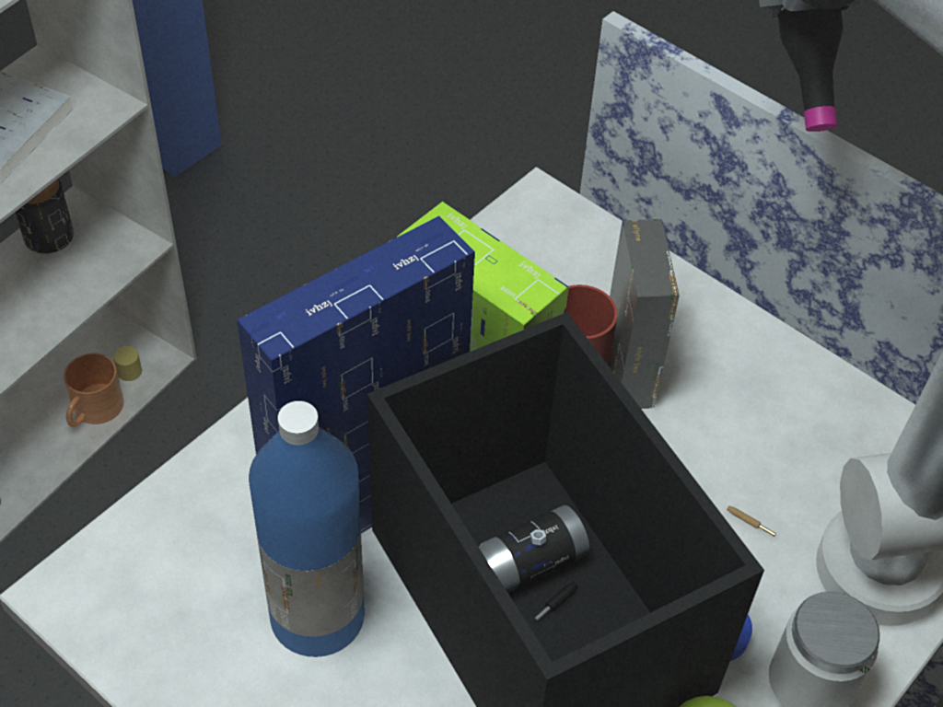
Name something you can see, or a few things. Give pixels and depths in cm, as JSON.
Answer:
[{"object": "box", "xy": [643, 307], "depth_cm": 138.5}, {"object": "jar", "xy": [824, 652], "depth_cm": 123.0}]

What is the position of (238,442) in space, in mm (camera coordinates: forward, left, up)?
(1471, 235, -90)

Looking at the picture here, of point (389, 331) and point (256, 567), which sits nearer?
point (389, 331)

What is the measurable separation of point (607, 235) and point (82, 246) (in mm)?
952

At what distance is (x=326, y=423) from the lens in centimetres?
123.4

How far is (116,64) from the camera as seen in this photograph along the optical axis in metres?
2.011

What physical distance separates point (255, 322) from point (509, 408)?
303mm

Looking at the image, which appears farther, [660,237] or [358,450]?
[660,237]

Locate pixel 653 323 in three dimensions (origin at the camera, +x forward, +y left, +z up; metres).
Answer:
(1.405, -0.176, 0.029)

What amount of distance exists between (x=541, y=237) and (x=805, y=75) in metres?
0.384

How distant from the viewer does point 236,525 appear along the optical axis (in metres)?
1.410

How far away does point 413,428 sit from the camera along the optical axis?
129.6 cm

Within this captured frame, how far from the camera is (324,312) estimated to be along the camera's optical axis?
1155 millimetres

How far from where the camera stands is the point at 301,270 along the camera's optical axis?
262.0 centimetres

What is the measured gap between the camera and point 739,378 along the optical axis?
1.544 metres

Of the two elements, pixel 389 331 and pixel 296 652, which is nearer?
pixel 389 331

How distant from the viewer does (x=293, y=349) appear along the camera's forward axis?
1.132 m

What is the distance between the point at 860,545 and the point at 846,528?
0.031 m
